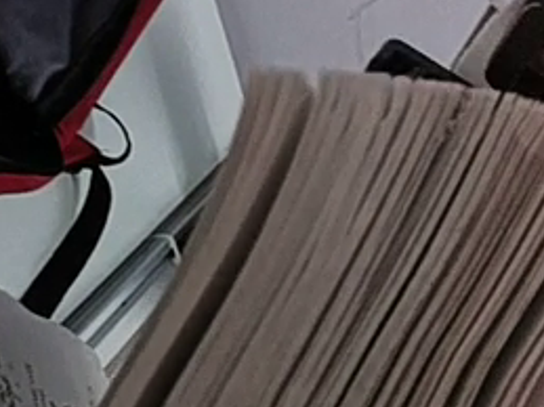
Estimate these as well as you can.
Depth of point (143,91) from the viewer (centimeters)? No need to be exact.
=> 63 cm
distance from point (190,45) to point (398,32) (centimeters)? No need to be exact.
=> 23 cm
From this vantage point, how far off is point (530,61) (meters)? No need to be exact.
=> 0.18 m
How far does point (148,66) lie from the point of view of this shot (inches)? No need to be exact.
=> 25 in
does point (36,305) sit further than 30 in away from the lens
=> No
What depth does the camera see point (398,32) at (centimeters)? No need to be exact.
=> 77 cm
